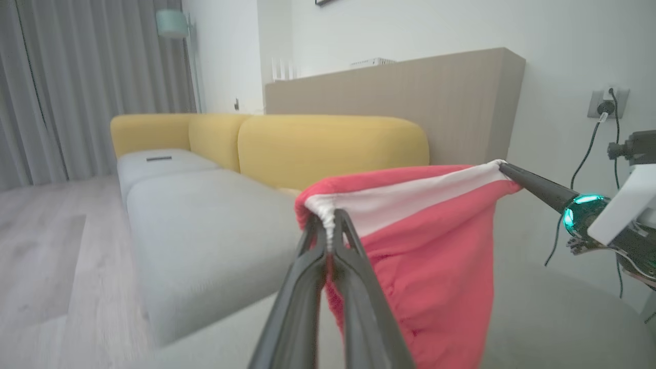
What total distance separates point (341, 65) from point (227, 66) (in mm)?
1240

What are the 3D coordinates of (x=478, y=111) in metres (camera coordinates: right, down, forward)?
(0.490, -0.275, 0.803)

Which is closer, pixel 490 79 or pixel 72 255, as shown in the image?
pixel 490 79

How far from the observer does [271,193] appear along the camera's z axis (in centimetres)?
107.6

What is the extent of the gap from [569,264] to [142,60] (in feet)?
13.30

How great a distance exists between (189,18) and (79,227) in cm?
263.1

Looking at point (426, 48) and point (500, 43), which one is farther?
point (426, 48)

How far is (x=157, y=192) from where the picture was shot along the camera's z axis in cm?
106.8

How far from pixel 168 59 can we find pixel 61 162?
165.9 cm

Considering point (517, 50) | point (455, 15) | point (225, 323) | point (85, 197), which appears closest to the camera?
point (225, 323)

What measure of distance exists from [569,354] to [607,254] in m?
0.75

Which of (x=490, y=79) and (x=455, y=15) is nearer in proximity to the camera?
(x=490, y=79)

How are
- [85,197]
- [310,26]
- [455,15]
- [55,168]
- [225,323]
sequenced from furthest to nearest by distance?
[55,168]
[85,197]
[310,26]
[455,15]
[225,323]

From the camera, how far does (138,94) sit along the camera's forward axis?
2.87 meters

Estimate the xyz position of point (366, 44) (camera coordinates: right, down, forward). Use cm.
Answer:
(21.8, -86.0, 140.3)

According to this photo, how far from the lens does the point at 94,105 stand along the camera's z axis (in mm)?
2630

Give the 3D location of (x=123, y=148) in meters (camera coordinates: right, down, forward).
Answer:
(-1.895, -0.437, 2.257)

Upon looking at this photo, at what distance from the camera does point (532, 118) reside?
90.6 centimetres

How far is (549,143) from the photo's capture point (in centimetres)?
88.0

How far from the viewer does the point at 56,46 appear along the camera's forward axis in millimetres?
2318

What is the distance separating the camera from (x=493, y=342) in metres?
0.35

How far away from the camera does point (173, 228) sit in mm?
752

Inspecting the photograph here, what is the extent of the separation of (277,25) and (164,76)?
2.05 metres
